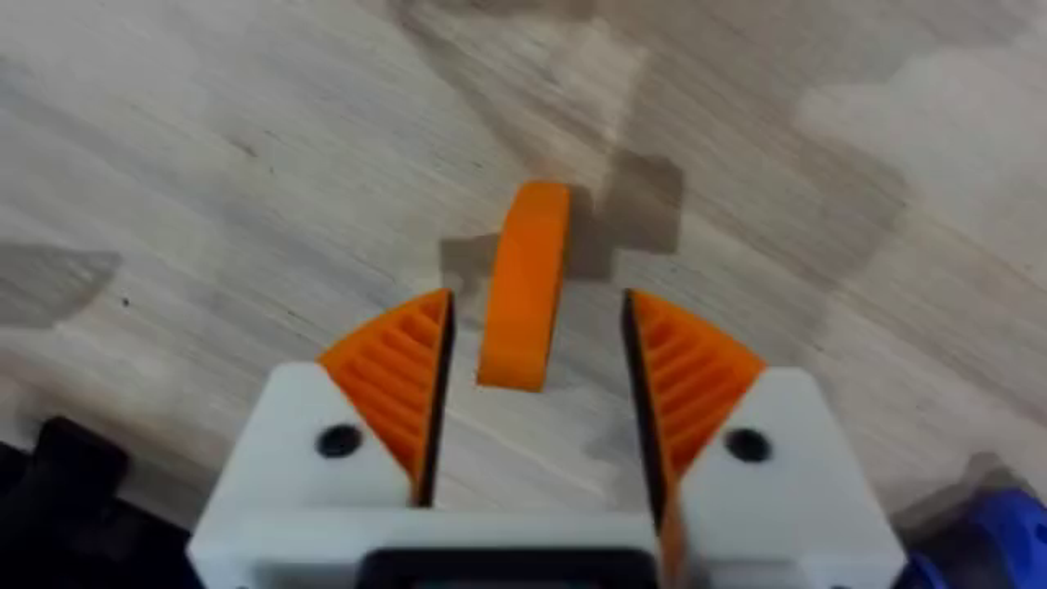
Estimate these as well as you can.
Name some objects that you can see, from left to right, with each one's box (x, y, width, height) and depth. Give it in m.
1. black plastic part: [0, 417, 201, 172], 0.316 m
2. orange plastic block: [478, 182, 91, 209], 0.184 m

